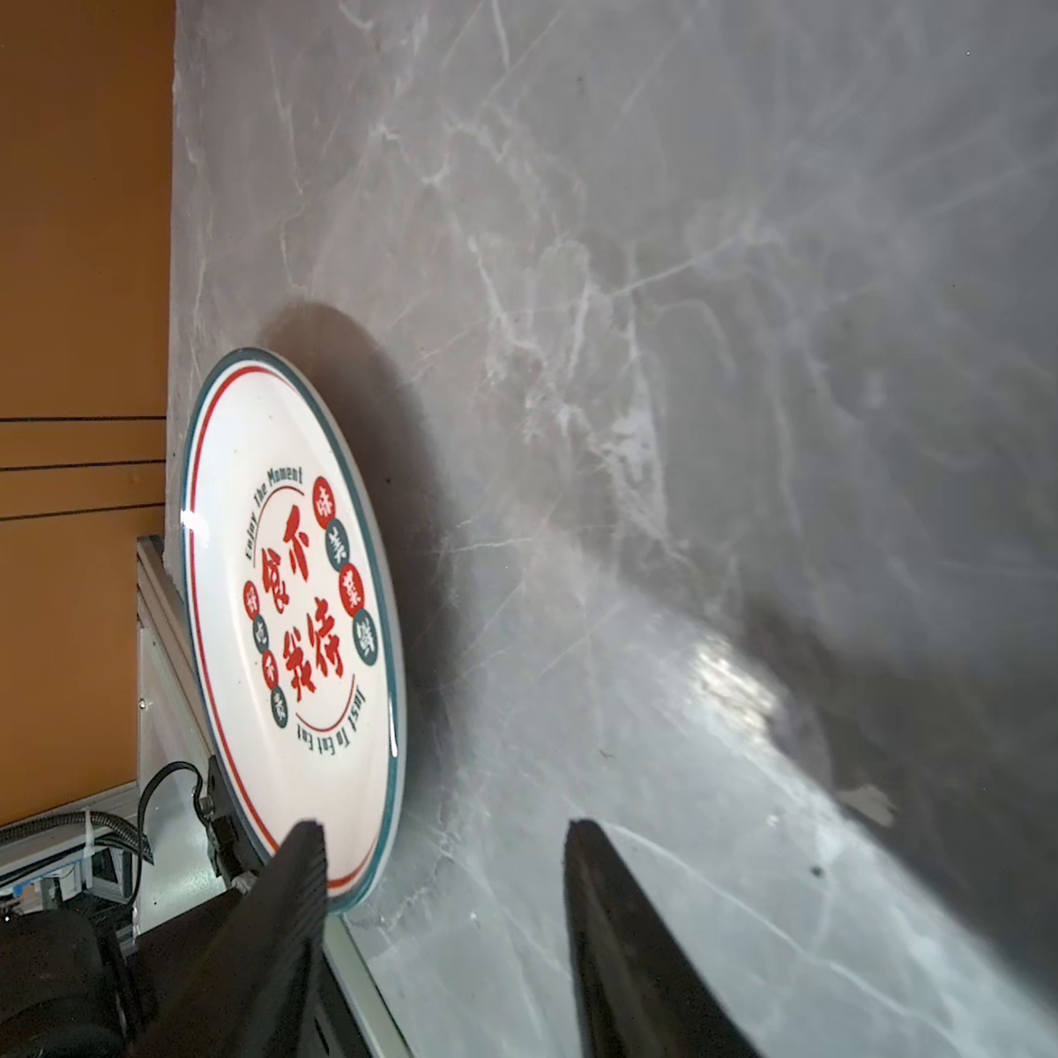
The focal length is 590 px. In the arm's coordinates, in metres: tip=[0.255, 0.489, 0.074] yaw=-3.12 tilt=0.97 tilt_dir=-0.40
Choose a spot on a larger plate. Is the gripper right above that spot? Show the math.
Larger plate: pixel (283, 556)
Going straight down, the gripper lands at: (639, 742)
Gap right in the picture ≈ -0.164 m
Gap up in the picture ≈ 0.015 m
Picture right, in the arm's axes = (cos(yaw), sin(yaw)) = (cos(-3.12), sin(-3.12)) = (-1.000, -0.022)
Picture up, in the arm's axes = (-sin(yaw), cos(yaw)) = (0.022, -1.000)
Move = gap right * picture right + gap up * picture up = -0.164 * (-1.000, -0.022) + 0.015 * (0.022, -1.000) = (0.164, -0.011) m
Goal = tip + move = (0.255, 0.489) + (0.164, -0.011) = (0.419, 0.478) m
Distance to move = sqrt(0.164^2 + (-0.011)^2) = 0.164 m
Lined up (within 0.02 m)? 0.164 >= 0.02, so no
